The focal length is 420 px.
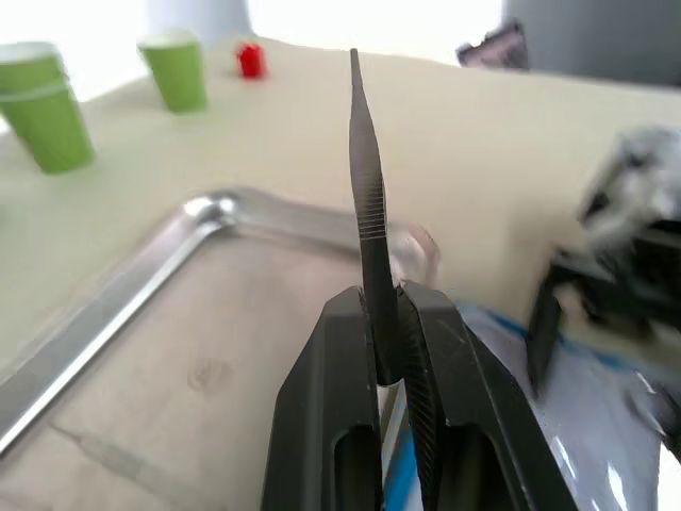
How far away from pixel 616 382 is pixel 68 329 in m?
0.31

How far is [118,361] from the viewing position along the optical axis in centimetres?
25.0

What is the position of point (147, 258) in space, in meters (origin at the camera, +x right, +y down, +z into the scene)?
(-0.133, 0.003, 0.288)

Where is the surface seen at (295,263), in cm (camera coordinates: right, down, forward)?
(-3.3, 0.7, 30.8)

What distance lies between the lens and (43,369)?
0.23m

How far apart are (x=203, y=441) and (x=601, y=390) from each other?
8.16 inches

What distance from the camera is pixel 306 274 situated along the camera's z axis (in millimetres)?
298

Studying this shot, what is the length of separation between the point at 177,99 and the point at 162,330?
349 mm

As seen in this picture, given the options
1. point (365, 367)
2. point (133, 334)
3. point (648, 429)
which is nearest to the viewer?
point (365, 367)

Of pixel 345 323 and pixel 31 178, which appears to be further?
pixel 31 178

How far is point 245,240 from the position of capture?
0.33m

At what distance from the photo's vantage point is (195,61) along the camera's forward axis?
49.2 cm

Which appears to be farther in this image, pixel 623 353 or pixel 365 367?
pixel 623 353

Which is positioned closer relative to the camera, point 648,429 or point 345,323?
point 345,323

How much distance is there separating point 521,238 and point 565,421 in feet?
0.48

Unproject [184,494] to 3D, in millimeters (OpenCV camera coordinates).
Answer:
(-72, 110, 190)

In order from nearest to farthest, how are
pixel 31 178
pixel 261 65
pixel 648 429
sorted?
1. pixel 648 429
2. pixel 31 178
3. pixel 261 65

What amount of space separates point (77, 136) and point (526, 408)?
0.48m

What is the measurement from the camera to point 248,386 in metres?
0.23

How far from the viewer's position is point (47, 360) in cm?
22.8

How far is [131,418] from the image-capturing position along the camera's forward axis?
220 mm

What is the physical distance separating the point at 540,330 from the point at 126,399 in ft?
0.76

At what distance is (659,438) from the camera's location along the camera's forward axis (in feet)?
0.65
